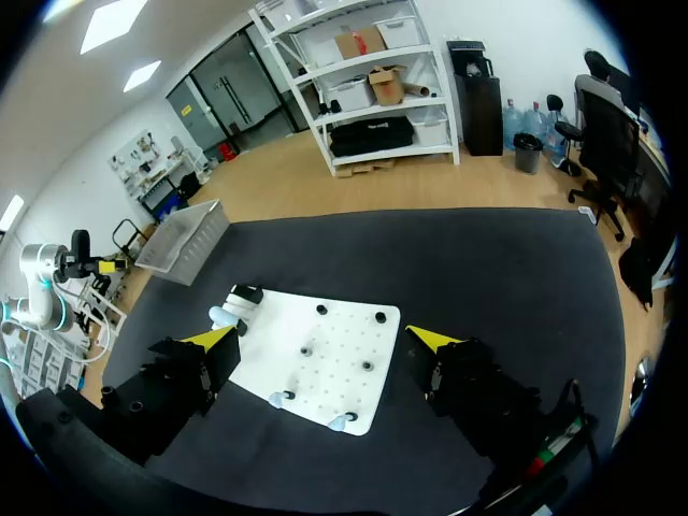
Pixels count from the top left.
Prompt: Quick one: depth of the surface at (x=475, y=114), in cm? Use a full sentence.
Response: In camera coordinates, the surface at (x=475, y=114) has a depth of 129 cm.

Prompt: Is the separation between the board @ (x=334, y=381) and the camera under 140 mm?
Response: no

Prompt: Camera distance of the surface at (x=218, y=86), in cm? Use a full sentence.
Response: The range from the camera to the surface at (x=218, y=86) is 291 cm.

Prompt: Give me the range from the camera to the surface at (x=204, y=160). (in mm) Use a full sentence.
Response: From the viewpoint of this photo, the surface at (x=204, y=160) is 4321 mm away.

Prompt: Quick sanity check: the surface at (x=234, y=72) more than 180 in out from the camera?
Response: no

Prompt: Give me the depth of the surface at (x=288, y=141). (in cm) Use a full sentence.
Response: The z-distance from the camera to the surface at (x=288, y=141) is 341 cm.

